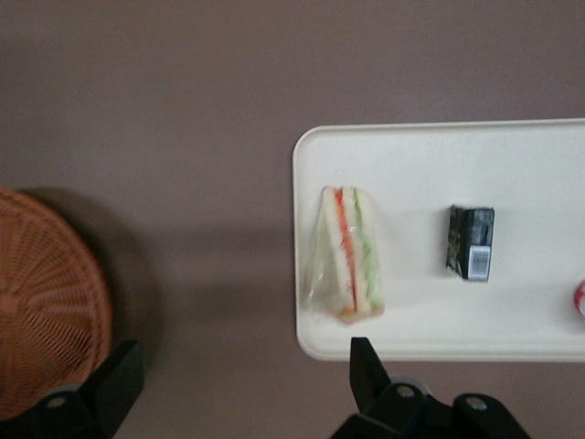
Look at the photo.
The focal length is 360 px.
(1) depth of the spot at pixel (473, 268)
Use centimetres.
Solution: 33.3
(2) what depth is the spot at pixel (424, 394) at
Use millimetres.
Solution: 104
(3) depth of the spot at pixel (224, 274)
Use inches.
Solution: 16.7
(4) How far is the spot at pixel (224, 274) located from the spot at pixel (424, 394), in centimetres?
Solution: 34.2
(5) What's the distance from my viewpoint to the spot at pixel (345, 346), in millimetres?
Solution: 420
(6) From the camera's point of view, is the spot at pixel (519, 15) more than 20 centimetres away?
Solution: yes
